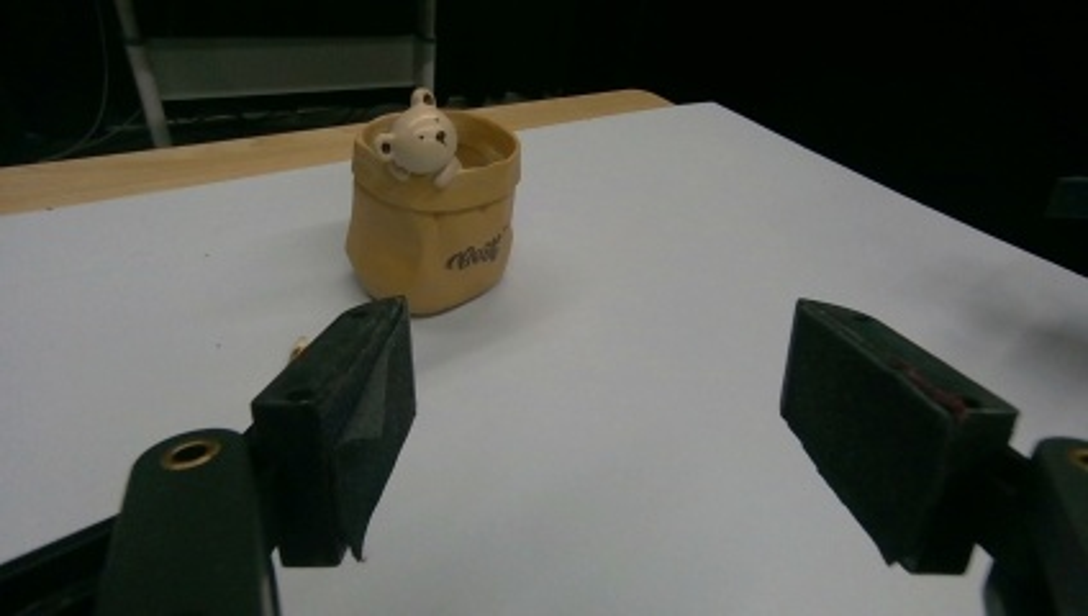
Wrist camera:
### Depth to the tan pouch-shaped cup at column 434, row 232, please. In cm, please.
Roughly 25.0 centimeters.

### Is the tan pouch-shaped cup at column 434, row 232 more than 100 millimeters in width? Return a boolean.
false

